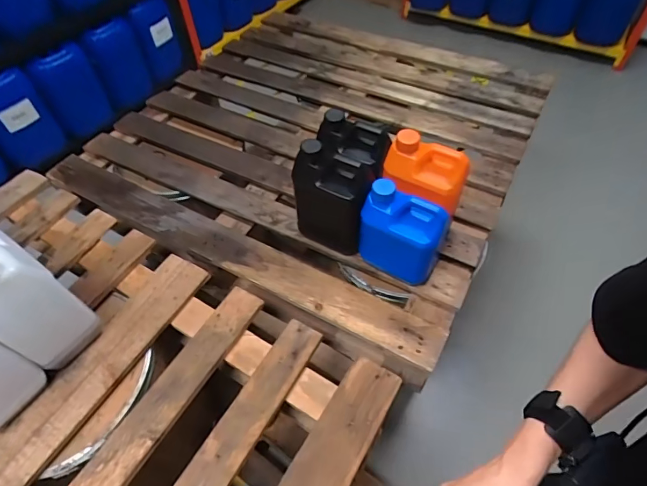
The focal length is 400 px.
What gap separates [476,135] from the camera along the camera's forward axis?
45.17 inches

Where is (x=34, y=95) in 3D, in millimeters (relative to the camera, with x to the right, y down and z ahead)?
(-1294, -657, 1809)

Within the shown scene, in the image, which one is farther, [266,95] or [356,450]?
[266,95]

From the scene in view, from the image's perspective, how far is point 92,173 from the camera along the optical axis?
42.82 inches

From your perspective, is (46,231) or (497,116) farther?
(497,116)

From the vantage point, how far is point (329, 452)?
0.668 m

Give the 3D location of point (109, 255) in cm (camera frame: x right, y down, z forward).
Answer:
(-49.1, 2.8, 93.0)

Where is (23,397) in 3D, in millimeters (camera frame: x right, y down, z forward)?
(-527, 271, 712)

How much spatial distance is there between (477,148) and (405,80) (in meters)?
0.366

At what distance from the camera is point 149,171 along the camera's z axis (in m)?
1.095

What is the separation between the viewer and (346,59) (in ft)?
4.734

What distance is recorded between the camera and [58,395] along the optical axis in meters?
0.740

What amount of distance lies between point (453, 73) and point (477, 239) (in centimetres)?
69.5

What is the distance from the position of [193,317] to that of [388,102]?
0.882 m

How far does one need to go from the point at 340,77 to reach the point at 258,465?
1.220m

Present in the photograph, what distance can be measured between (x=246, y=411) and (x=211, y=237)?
0.412 metres

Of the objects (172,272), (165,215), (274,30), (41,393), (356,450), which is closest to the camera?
(356,450)

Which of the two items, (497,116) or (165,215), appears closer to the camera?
(165,215)

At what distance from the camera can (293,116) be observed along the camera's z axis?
1218 millimetres

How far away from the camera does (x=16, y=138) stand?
1.807 metres

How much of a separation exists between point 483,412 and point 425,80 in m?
1.138

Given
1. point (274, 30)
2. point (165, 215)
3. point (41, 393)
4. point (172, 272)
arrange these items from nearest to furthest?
point (41, 393) < point (172, 272) < point (165, 215) < point (274, 30)

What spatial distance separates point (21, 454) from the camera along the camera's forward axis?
26.96 inches
